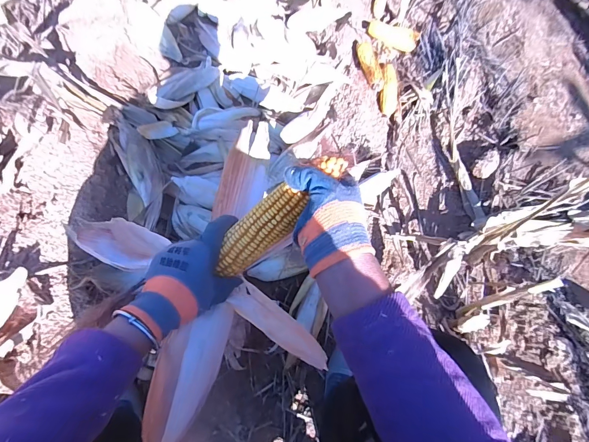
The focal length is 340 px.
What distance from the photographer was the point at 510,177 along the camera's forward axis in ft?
2.879

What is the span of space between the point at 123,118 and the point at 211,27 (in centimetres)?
45.3

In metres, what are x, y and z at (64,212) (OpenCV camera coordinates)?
(-0.516, -0.018, 0.739)

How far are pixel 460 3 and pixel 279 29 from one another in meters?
0.574

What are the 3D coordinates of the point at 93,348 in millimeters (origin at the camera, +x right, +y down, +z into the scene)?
(-183, 116, 304)

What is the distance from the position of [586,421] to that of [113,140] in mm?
1171

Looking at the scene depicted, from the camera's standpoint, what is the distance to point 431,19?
107.6cm

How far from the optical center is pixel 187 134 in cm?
81.7

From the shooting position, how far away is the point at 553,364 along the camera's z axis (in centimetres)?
70.9

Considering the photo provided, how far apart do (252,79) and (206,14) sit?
335 mm

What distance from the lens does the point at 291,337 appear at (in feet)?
1.500

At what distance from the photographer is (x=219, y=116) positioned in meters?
0.852

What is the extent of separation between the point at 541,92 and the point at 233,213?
964 millimetres

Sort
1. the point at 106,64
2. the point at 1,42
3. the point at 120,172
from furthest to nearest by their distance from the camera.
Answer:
the point at 1,42 → the point at 106,64 → the point at 120,172

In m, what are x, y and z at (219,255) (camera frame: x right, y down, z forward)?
(-0.091, 0.041, 0.401)

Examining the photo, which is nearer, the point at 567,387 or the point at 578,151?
the point at 567,387

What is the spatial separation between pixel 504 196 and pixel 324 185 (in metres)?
0.728

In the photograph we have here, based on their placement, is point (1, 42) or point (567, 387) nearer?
point (567, 387)

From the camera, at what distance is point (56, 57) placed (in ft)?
3.073

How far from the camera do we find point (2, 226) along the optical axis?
78.7 centimetres

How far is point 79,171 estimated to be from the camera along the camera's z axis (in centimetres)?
76.9

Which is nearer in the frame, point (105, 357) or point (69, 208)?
point (105, 357)

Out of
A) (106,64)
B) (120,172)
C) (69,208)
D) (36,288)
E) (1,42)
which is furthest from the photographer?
(1,42)
